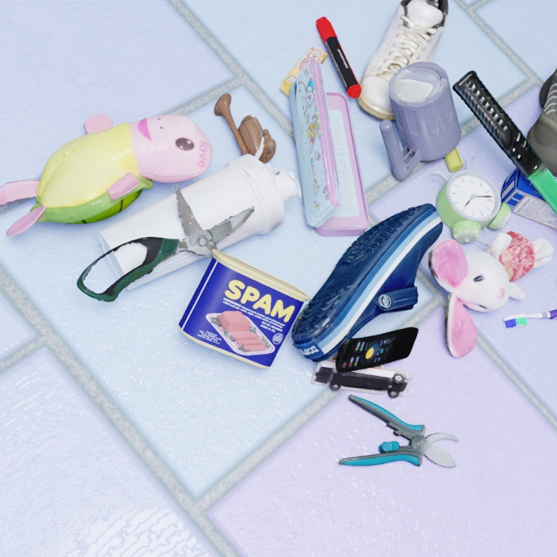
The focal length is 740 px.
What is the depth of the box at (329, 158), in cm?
93.9
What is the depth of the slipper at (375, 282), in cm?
88.1
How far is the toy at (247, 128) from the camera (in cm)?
94.0
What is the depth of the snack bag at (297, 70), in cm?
102.0
